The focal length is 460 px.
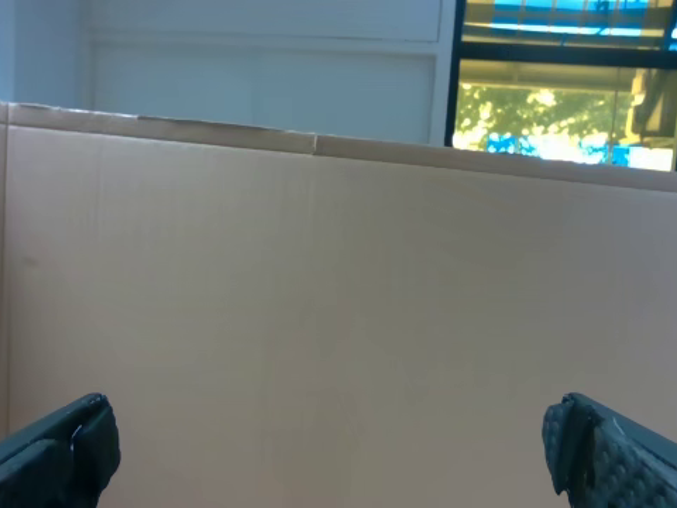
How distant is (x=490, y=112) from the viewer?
2.936m

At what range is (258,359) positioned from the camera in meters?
0.726

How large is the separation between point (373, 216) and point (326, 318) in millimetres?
174

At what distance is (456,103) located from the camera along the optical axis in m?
2.936

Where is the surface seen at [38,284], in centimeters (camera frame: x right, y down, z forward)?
(-47.3, 4.8, 71.6)

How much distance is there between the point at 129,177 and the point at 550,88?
2.937 m

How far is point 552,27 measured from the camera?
2892 millimetres

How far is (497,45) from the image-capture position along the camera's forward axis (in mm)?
2901

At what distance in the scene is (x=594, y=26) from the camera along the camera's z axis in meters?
2.884

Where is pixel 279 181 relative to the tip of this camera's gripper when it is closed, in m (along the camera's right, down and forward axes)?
(-0.088, -0.145, 0.606)

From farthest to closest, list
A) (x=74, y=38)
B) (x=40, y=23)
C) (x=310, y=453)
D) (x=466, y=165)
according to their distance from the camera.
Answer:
1. (x=74, y=38)
2. (x=40, y=23)
3. (x=310, y=453)
4. (x=466, y=165)

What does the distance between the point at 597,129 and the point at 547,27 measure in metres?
0.720

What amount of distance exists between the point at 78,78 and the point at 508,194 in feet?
10.445

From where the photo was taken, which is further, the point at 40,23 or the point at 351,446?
the point at 40,23

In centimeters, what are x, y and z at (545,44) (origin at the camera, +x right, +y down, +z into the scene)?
(131.7, -133.5, 289.8)

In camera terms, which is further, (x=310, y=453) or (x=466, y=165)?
(x=310, y=453)

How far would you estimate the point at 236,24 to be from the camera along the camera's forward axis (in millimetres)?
2916

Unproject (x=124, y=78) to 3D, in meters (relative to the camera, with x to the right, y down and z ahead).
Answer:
(-1.388, -1.141, 2.957)

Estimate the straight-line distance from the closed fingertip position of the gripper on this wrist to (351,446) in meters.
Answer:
0.698

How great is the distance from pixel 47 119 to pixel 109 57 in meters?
2.708

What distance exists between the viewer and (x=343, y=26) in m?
2.905

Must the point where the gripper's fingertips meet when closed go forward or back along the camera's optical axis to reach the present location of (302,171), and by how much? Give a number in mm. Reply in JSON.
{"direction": "forward", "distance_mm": 604}

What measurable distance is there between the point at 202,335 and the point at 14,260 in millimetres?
316

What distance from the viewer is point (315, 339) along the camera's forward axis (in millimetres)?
721

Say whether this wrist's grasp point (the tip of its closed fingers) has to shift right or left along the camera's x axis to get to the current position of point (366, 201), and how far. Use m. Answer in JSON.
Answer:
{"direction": "right", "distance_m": 0.043}

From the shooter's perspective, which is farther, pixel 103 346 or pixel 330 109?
pixel 330 109

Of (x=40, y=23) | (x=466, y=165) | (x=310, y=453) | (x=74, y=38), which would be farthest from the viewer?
(x=74, y=38)
